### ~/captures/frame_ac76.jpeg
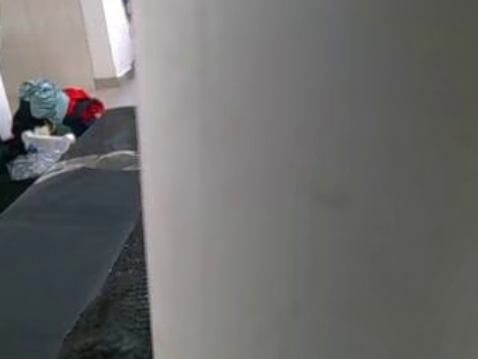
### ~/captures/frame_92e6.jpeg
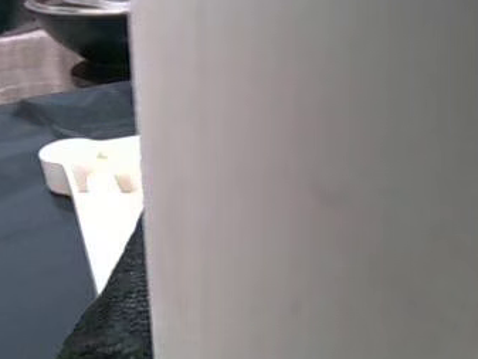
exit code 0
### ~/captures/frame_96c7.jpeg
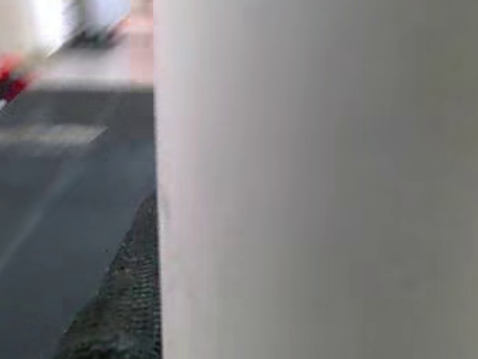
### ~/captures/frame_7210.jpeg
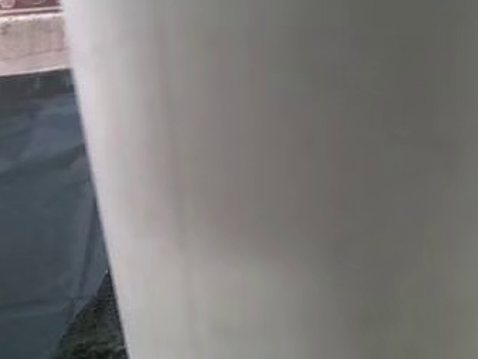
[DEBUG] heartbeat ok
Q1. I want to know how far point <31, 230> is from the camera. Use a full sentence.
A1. The distance from the camera to point <31, 230> is 17.4 in.

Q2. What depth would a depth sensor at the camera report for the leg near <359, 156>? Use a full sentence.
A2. Seen from the camera, the leg near <359, 156> lies at a depth of 1.9 in.

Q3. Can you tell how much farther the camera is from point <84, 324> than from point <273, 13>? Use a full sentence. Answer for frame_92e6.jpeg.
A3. Depth-wise, point <84, 324> exceeds point <273, 13> by 1.2 in.

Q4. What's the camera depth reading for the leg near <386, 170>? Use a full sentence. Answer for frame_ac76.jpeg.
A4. The leg near <386, 170> is at a depth of 1.9 in.

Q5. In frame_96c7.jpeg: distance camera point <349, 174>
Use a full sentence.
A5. The camera sees point <349, 174> at a depth of 1.9 in.

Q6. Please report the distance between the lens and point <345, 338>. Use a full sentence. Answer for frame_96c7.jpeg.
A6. From the lens, point <345, 338> is about 2.2 in away.

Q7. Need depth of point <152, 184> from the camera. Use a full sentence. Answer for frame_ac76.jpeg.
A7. The distance between the camera and point <152, 184> comes out to 2.4 in.

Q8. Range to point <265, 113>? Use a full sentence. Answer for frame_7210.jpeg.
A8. Point <265, 113> lies at roughly 1.9 in from the camera.

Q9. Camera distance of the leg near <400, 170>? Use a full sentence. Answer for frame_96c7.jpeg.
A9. The leg near <400, 170> is at a depth of 1.9 in.

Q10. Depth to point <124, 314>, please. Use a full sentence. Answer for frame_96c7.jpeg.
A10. Judging by eye, point <124, 314> is 2.6 in from the camera.

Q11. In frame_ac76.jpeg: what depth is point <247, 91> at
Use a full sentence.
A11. Point <247, 91> is at a depth of 1.9 in.

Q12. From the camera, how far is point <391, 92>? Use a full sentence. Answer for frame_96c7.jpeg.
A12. Point <391, 92> sits 1.8 in from the camera.

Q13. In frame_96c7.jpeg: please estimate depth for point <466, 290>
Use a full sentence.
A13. Point <466, 290> lies at roughly 2.0 in from the camera.

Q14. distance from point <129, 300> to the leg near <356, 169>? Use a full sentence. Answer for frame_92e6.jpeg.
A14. In the real scene, point <129, 300> and the leg near <356, 169> are separated by 1.6 in, point to point.

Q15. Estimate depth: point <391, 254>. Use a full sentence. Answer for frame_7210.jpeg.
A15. The camera sees point <391, 254> at a depth of 2.0 in.

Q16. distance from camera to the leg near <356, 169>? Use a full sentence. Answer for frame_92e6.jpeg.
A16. The leg near <356, 169> lies at roughly 1.9 in from the camera.

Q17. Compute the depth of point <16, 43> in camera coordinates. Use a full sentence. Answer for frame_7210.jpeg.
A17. Measured from the camera, point <16, 43> is 47.7 in away.

